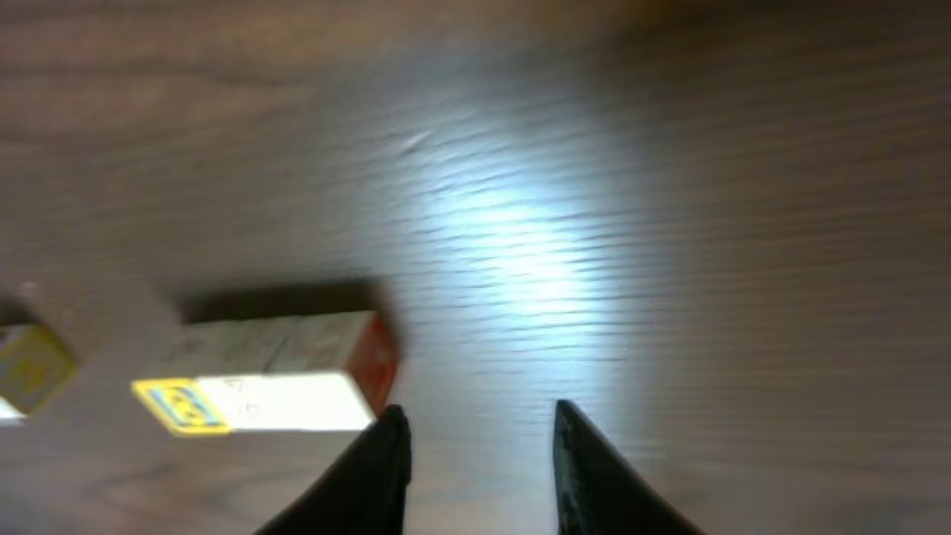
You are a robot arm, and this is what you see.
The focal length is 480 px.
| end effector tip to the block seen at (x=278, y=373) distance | 0.089 metres. |
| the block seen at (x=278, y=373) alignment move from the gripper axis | 0.064 metres to the left, then 0.027 metres down. |
